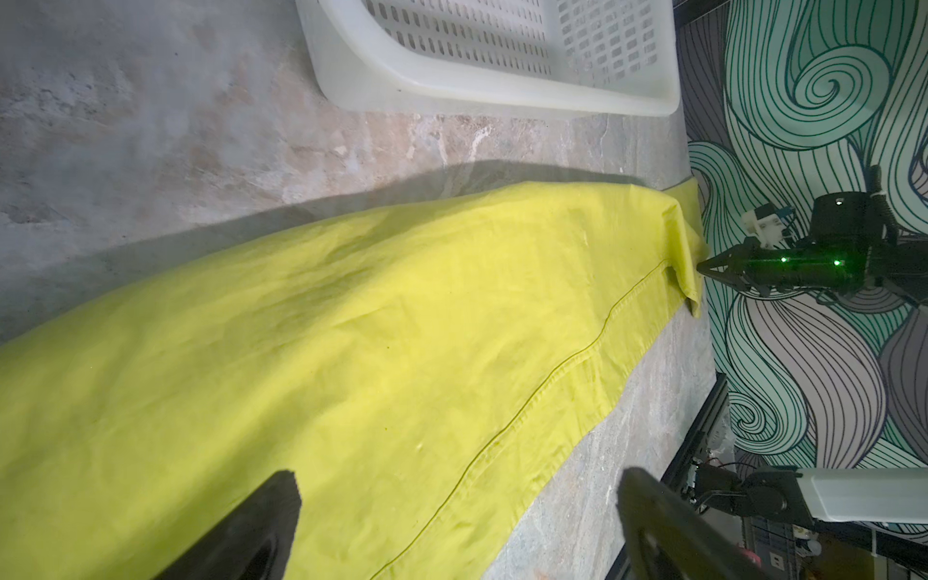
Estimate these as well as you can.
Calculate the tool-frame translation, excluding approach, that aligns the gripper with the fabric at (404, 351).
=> left: 3.8 cm, down: 4.7 cm
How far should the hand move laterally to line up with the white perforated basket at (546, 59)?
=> right: 9.4 cm
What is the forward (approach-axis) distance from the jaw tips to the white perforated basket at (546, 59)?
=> 35.5 cm
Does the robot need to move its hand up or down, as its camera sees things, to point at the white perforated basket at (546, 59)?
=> up
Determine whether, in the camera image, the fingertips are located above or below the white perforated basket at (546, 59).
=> below
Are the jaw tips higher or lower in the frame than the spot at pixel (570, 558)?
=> higher
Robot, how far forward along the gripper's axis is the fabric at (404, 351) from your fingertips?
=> 12.2 cm
